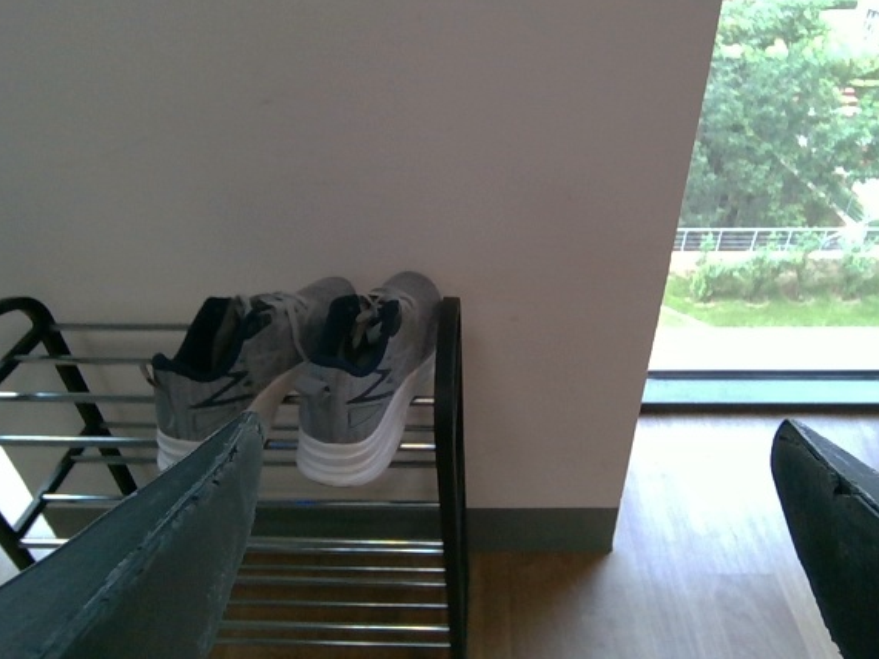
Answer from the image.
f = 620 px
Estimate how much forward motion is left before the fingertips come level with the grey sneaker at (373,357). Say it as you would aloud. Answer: thirty-two centimetres
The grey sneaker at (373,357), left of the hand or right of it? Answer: left
